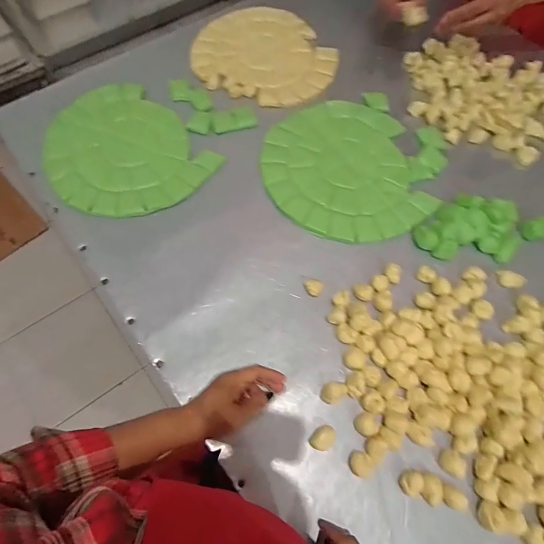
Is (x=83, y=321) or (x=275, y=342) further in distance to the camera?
(x=83, y=321)

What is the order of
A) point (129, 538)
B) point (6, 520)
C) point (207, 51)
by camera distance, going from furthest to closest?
point (207, 51) → point (6, 520) → point (129, 538)

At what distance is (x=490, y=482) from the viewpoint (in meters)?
0.482

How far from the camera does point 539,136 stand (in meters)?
0.782

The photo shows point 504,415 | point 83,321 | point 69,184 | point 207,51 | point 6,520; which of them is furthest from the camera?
point 83,321

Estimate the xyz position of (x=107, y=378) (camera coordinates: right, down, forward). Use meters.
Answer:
(-0.605, 0.393, 1.305)

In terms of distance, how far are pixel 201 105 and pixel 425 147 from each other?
17.56 inches

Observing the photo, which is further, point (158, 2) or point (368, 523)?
point (158, 2)

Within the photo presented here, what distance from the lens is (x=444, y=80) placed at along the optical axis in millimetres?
819

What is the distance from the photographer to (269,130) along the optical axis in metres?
0.727

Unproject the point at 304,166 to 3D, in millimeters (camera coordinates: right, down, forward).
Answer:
(58, -190, 690)

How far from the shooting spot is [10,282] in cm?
152.8

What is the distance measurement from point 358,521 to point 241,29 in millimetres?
955

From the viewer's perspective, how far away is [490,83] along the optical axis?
0.831 metres

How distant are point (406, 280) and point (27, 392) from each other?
128.5cm

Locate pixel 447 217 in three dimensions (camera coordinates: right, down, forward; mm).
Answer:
(292, -90, 641)

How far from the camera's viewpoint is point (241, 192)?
66.6cm

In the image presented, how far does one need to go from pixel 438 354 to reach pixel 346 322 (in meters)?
0.141

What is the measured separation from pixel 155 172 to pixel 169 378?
380mm

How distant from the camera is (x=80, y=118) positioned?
0.704m

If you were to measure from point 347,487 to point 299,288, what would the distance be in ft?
0.975

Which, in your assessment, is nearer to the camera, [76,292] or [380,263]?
[380,263]

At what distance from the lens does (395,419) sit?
0.504 metres
